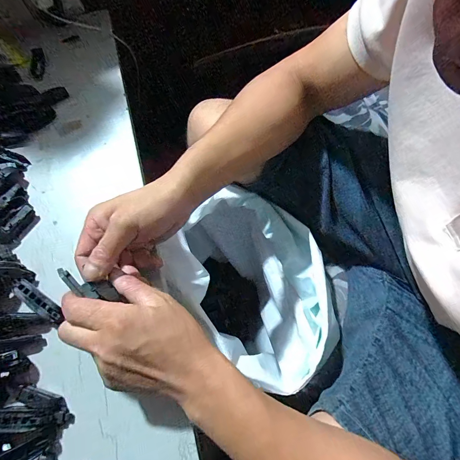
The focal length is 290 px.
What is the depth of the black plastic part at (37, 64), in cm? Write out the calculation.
Edge pixels: (39, 47), (36, 80)
Real size ≈ 5.3 cm
Size in pixels = √((39 − 36)² + (80 − 47)²) = 33 px
Distance from the camera = focal length × real size / size in pixels = 290 × 5.3 / 33 = 46.6 cm
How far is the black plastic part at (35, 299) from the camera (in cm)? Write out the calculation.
Edge pixels: (14, 282), (62, 322)
Real size ≈ 6.8 cm
Size in pixels = √((62 − 14)² + (322 − 282)²) = 62 px
Distance from the camera = focal length × real size / size in pixels = 290 × 6.8 / 62 = 31.8 cm
